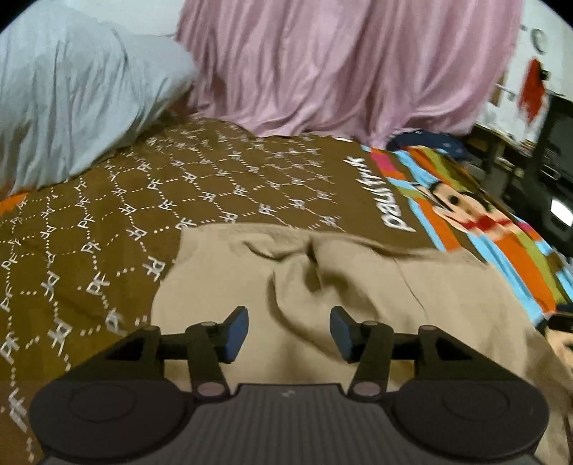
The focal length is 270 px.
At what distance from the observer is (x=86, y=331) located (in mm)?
186

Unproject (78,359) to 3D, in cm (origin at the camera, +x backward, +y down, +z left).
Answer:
(-16.2, 9.7, 18.4)

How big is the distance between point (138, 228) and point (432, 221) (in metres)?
0.611

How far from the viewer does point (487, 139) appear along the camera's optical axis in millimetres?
1033

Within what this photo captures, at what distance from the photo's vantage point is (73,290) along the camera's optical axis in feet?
0.699

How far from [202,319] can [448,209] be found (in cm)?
74.0

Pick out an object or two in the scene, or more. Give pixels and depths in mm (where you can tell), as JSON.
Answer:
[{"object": "large tan garment", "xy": [358, 286]}, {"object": "pale blue pillow", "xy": [72, 93]}, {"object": "pink cloth", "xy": [340, 61], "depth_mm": 898}, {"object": "colourful cartoon panel", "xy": [484, 229], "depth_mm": 595}, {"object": "brown patterned bedspread", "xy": [179, 186], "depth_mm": 452}]

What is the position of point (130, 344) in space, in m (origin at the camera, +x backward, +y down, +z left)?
(-0.079, 0.035, 0.058)

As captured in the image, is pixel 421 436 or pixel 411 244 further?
pixel 411 244

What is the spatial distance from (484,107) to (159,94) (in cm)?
179.1

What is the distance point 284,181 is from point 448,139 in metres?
1.133

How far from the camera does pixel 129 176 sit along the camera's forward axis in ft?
1.463

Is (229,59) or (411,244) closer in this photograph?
(411,244)

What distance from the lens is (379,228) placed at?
493mm

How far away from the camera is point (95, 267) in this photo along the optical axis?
0.830 ft

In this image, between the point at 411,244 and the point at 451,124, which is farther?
the point at 451,124

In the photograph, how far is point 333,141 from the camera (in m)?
0.929

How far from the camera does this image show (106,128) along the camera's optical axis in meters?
0.457
